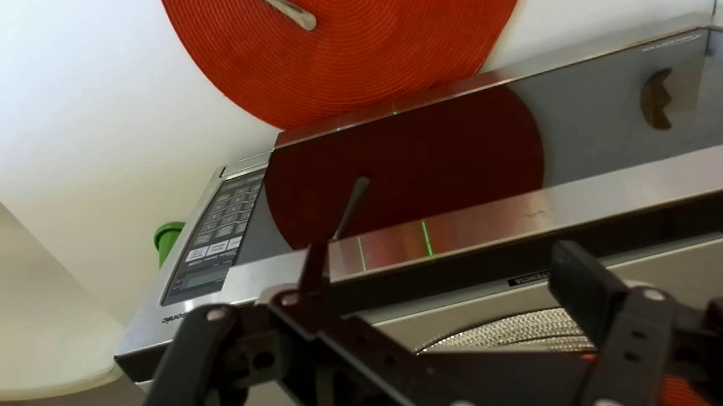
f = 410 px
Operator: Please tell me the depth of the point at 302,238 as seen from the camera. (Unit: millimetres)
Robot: 311
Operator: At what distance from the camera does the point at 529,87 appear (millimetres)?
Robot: 397
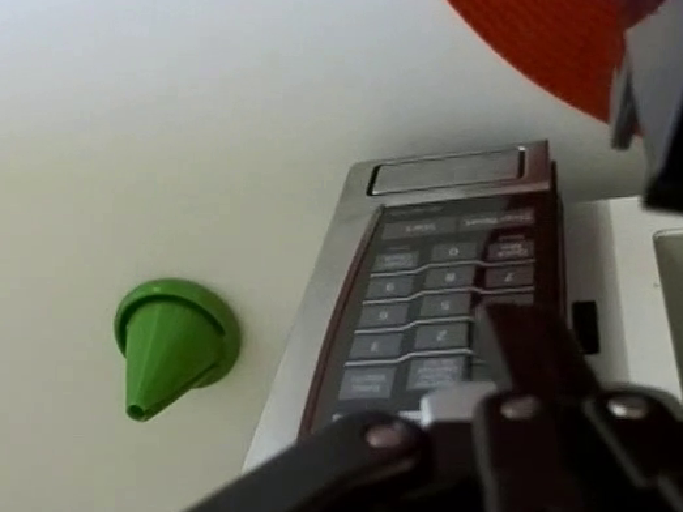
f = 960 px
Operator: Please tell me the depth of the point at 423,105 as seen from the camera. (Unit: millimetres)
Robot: 436
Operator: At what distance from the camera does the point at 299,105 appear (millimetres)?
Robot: 447
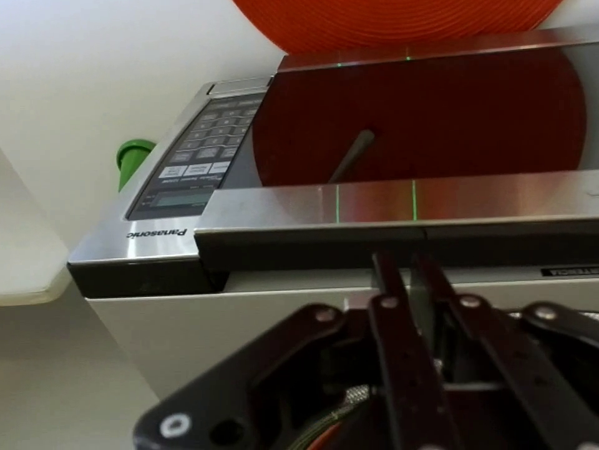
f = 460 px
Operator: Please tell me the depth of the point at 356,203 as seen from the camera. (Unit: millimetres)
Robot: 247
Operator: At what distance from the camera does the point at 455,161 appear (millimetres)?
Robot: 269
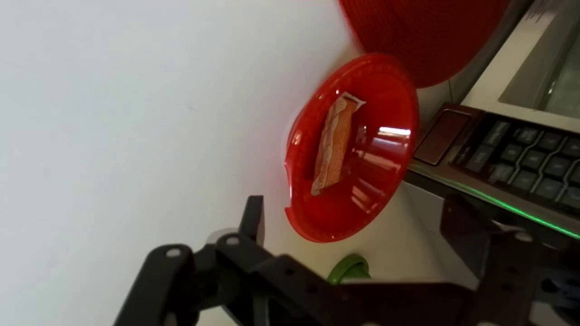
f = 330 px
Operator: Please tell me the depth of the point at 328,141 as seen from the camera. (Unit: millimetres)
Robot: 274
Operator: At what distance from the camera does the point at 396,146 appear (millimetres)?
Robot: 290
